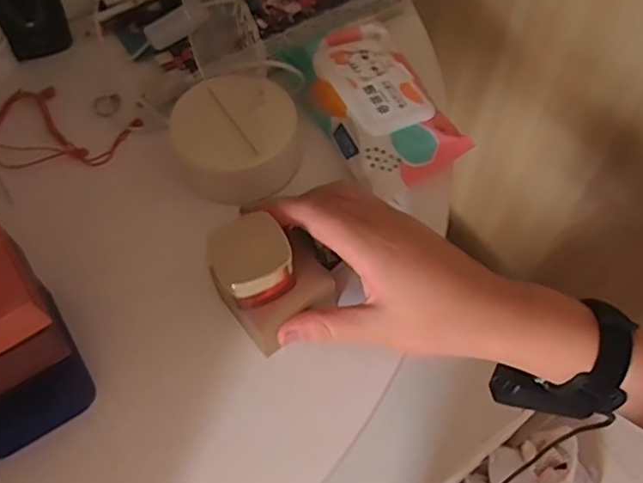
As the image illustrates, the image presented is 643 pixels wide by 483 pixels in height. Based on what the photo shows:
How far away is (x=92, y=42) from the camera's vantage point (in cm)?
55.2

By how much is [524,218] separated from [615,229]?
0.13 meters

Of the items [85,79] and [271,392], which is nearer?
[271,392]

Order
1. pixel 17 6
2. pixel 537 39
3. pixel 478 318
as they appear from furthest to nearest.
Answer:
pixel 537 39 → pixel 17 6 → pixel 478 318

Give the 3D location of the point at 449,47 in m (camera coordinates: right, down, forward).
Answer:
(0.157, -0.237, 0.746)

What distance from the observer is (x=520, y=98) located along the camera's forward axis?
2.284 ft

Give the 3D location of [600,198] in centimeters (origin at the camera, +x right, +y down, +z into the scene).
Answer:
(32.0, -4.9, 69.1)

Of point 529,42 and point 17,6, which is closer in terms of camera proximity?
point 17,6

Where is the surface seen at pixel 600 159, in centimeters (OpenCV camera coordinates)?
(30.4, -8.9, 65.7)

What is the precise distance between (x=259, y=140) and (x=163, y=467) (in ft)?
0.75

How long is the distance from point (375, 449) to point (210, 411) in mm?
475

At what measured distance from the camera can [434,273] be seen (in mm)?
366

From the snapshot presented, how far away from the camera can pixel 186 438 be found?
1.312 ft

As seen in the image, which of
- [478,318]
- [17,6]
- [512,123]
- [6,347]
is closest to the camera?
[6,347]

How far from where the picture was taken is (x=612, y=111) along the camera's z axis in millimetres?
608

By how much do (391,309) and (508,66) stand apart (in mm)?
427

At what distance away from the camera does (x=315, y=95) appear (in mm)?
500

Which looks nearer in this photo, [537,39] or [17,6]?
[17,6]

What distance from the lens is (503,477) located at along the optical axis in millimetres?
1218

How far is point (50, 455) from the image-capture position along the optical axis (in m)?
0.38

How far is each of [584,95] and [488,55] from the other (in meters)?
0.13

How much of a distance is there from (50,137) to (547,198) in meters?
0.56

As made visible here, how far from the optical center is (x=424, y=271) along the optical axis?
36.6 centimetres
